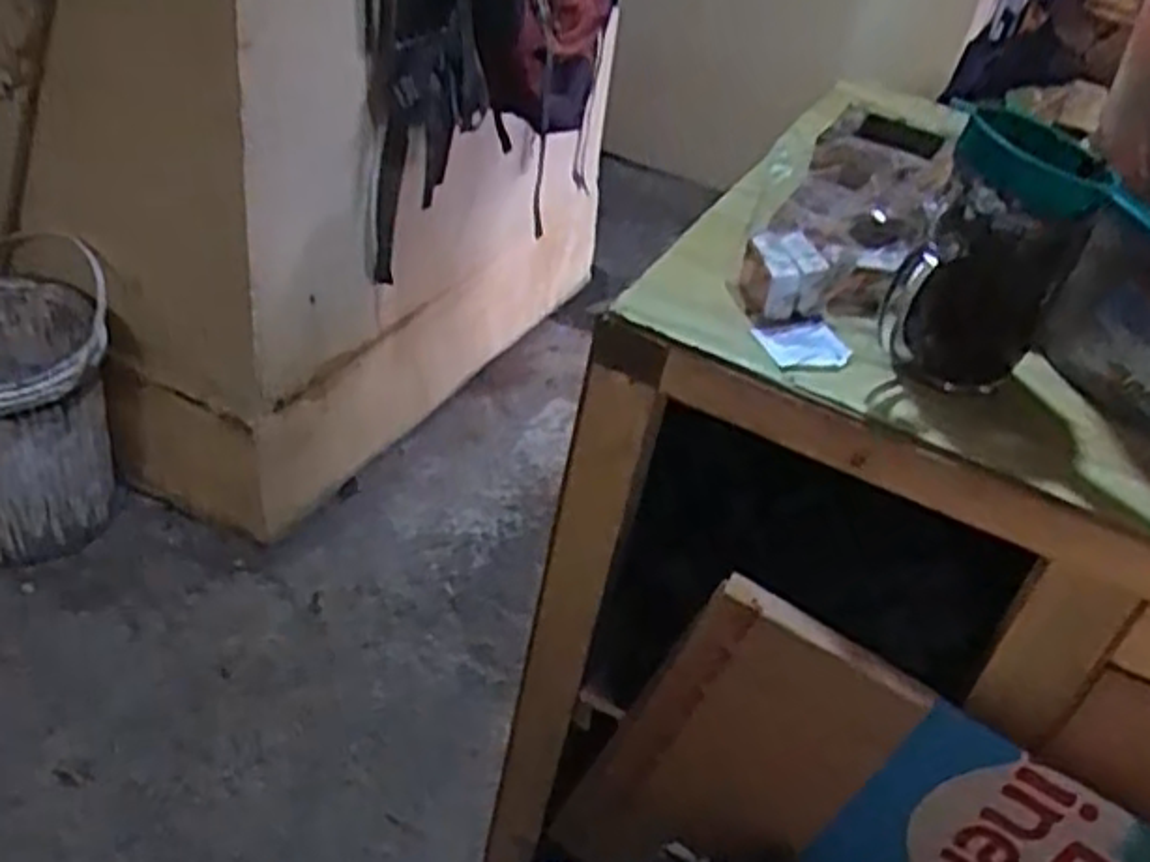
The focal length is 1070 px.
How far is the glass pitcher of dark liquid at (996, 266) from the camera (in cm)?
58.5
